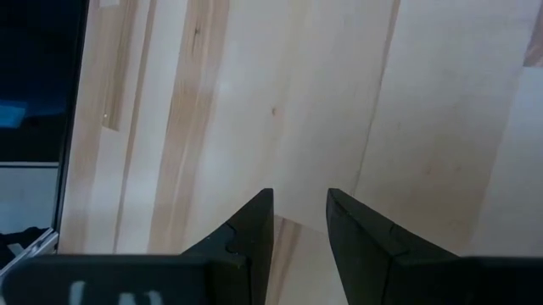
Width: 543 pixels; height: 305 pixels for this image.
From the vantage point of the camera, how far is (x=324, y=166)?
0.412 ft

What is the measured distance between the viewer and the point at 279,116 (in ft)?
0.46

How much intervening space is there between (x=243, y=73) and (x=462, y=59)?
0.10 m

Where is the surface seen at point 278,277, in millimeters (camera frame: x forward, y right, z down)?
(137, 2, 63)

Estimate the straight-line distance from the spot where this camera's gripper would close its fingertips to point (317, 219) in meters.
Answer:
0.02

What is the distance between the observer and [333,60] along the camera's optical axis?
0.408 ft

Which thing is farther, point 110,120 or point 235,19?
point 110,120

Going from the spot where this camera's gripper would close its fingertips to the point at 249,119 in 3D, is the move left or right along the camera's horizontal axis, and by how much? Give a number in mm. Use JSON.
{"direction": "left", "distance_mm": 24}

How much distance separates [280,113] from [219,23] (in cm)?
7.2

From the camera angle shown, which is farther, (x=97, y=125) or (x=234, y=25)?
(x=97, y=125)

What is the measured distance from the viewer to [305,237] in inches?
5.12

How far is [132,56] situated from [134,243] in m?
0.14

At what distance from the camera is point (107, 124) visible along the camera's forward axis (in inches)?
8.94

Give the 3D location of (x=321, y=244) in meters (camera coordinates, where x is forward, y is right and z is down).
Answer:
(0.126, 0.021, 0.042)

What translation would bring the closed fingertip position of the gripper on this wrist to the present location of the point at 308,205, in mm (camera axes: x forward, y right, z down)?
(20, 5, 6)

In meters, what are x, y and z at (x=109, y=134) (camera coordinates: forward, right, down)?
(0.225, -0.138, -0.015)

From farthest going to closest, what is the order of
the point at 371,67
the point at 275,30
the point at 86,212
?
the point at 86,212, the point at 275,30, the point at 371,67

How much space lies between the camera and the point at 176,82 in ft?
0.60

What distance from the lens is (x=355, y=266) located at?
0.08 metres

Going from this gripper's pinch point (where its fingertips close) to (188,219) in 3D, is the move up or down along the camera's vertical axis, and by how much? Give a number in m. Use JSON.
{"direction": "down", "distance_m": 0.024}

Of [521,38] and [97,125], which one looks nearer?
[521,38]

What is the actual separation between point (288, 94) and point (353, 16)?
4.5 centimetres

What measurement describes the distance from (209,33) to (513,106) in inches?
6.03

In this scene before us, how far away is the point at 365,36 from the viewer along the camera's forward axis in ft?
0.38

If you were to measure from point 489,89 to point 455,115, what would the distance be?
0.043 ft

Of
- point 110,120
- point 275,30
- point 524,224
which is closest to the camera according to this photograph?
point 524,224

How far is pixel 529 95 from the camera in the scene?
89 mm
